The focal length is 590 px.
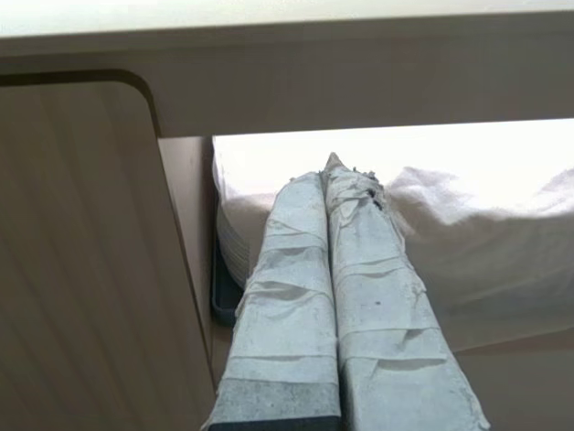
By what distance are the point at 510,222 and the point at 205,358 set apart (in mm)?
393

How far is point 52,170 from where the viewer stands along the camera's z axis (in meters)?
0.47

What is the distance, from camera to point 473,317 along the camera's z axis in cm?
77.3

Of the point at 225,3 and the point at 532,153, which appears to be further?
the point at 532,153

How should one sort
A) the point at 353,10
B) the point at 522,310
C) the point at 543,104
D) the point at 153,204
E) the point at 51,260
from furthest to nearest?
the point at 522,310 → the point at 51,260 → the point at 153,204 → the point at 543,104 → the point at 353,10

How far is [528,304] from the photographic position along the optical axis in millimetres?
770

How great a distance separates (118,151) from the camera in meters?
0.46

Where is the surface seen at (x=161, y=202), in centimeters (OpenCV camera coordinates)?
(-10.9, -1.0, 51.1)

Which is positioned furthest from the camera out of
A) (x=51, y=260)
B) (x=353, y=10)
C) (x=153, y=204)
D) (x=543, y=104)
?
(x=51, y=260)

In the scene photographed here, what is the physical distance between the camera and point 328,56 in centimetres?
41.8

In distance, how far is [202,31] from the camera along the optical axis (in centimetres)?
38.8

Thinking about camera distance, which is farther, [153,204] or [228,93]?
[153,204]

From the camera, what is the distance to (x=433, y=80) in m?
0.44

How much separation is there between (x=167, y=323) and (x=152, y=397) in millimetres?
181

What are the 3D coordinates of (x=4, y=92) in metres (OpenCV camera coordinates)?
(-0.201, -0.086, 0.413)

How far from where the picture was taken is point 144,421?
2.730ft

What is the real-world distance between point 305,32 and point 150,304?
35.4 cm

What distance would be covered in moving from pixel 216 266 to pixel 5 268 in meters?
0.30

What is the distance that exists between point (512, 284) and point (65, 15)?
600 mm

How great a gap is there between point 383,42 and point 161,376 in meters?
0.51

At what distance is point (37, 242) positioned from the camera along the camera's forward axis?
0.54 metres

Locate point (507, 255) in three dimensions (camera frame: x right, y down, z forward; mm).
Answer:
(264, 49, 709)

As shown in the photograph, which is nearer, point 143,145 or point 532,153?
point 143,145
